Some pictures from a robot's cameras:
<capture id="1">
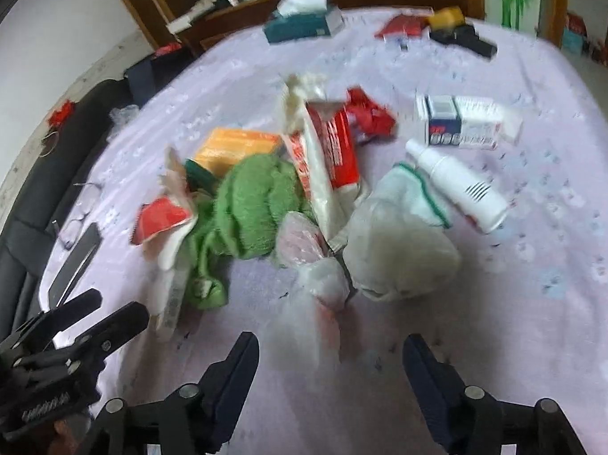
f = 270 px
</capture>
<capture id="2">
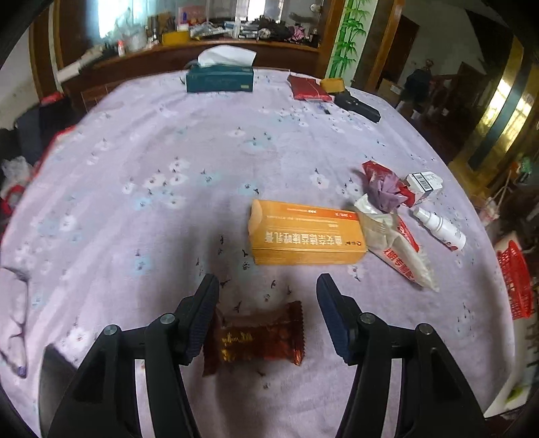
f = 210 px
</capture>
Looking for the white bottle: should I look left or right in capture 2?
right
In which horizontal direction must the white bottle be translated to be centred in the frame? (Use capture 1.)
left
